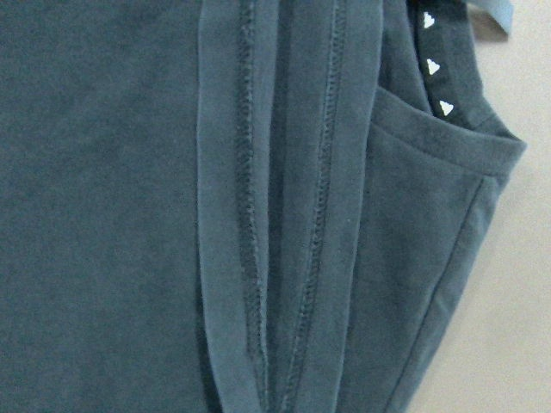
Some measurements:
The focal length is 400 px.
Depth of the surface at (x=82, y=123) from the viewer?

14.5 centimeters

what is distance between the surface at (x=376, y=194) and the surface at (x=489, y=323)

8.1 centimeters

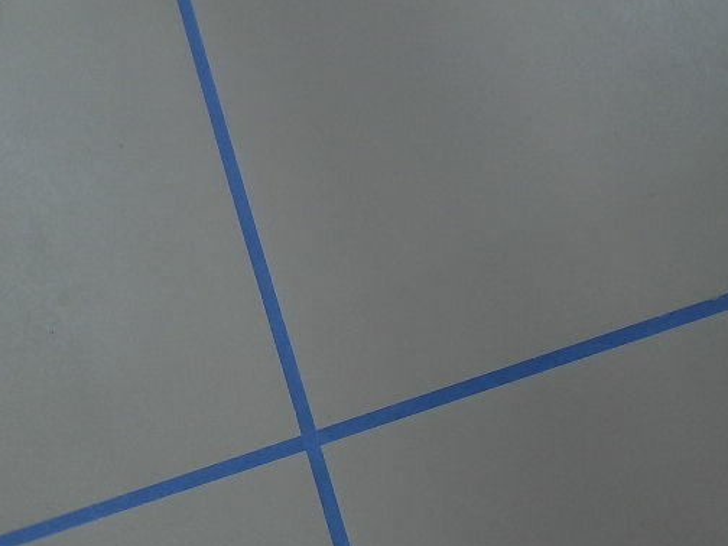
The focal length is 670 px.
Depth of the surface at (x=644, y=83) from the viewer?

45.1 centimeters

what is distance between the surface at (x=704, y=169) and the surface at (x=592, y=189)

7.1 centimeters

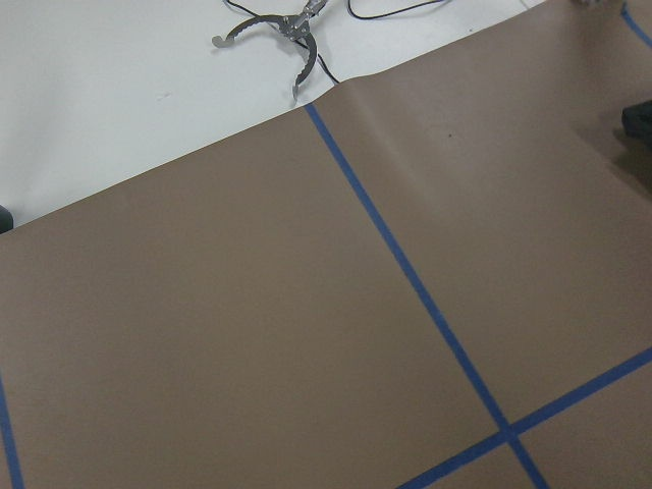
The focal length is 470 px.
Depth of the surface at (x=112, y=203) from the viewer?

51.3 centimeters

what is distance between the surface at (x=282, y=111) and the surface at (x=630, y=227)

45.5 centimeters

